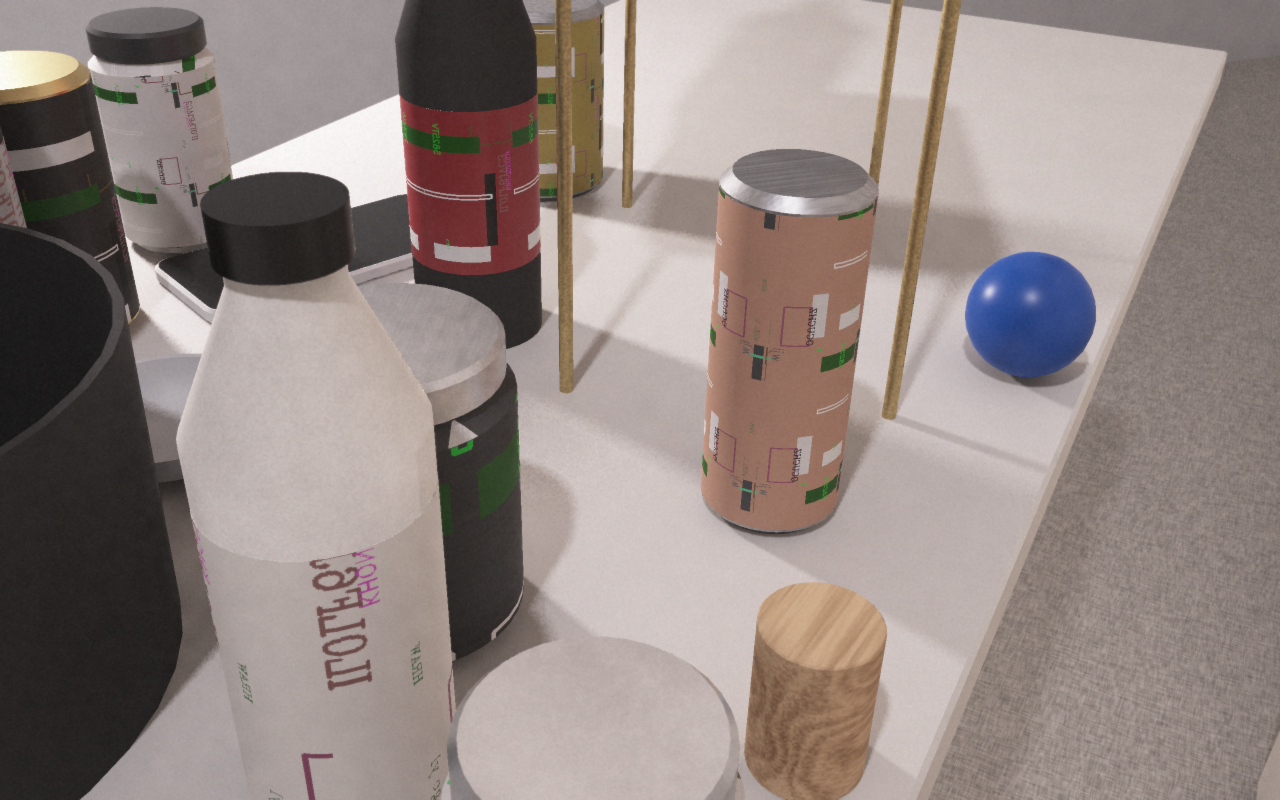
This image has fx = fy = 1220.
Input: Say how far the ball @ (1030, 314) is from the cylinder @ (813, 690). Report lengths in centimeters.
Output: 26 cm or so.
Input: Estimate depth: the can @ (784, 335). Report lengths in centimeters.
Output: Its depth is about 41 cm.
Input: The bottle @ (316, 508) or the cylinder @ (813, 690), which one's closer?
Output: The bottle sits closer.
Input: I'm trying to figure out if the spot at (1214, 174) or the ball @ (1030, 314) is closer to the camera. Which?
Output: The ball @ (1030, 314) is nearer the lens.
